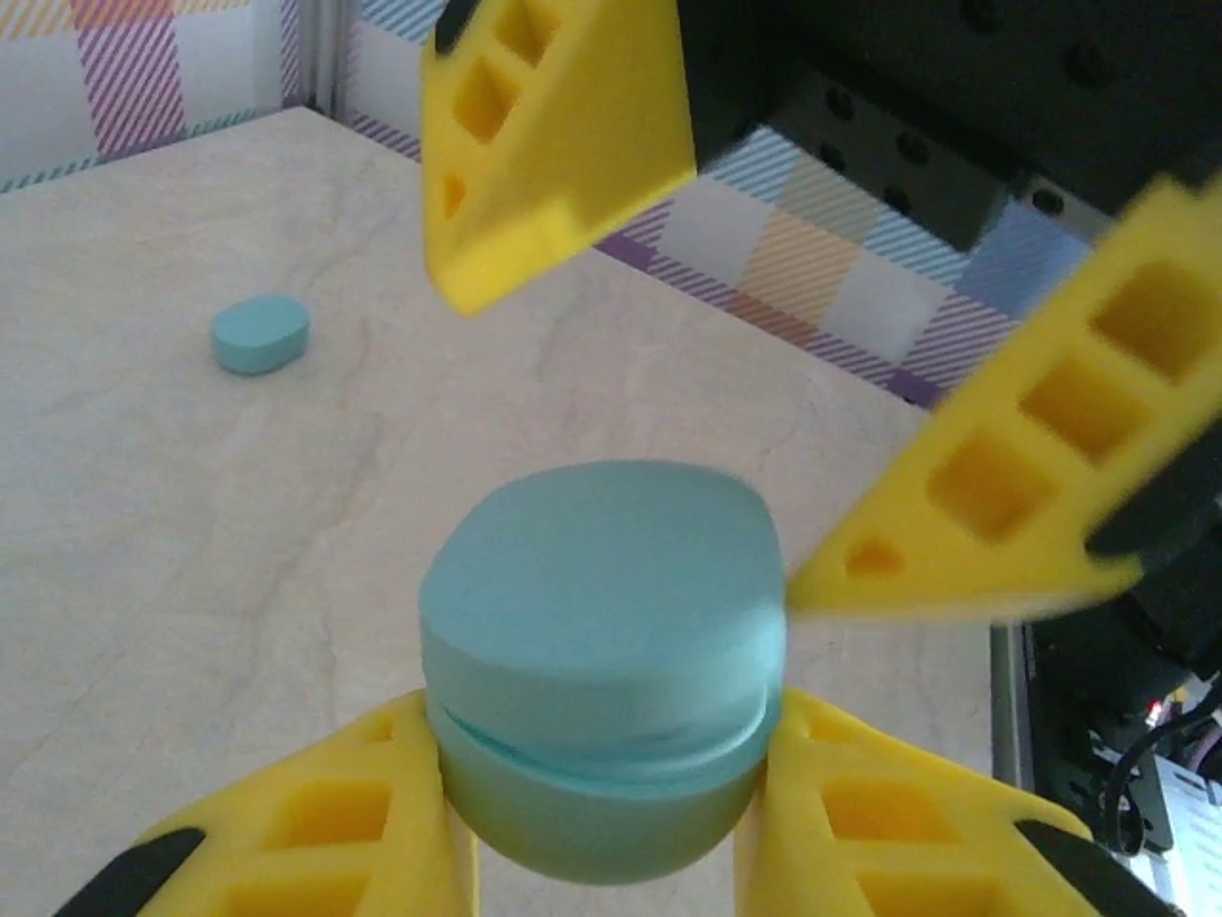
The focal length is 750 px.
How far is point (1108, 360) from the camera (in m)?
0.077
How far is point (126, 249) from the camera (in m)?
0.492
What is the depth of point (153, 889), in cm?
5.3
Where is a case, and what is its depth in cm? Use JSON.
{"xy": [602, 650], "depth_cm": 6.6}
